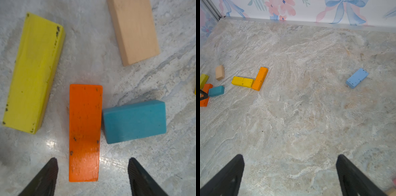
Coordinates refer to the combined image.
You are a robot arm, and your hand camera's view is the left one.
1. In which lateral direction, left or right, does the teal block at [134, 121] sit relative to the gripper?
right
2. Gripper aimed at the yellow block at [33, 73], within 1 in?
No.
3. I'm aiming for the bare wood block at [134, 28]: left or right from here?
right
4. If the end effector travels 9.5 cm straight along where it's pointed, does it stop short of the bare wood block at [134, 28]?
No.
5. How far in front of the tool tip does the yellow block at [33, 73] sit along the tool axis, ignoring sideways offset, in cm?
3
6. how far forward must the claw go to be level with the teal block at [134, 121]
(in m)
0.02
